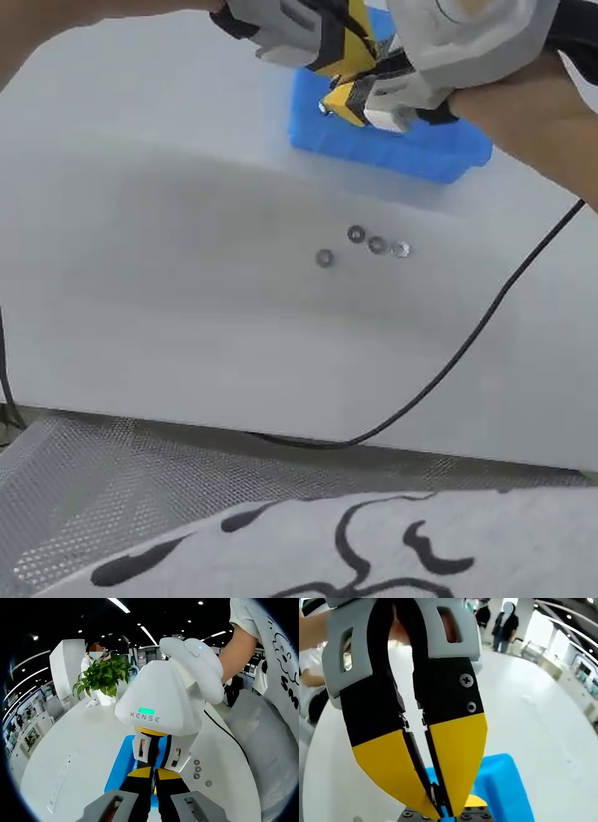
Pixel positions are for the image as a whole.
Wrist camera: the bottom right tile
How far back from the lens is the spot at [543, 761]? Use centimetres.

Approximately 19.6 centimetres.

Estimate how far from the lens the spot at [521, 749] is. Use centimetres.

Approximately 21.2 centimetres.

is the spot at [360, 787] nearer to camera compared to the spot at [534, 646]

Yes.

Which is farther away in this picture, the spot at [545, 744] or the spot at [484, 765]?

The spot at [545, 744].

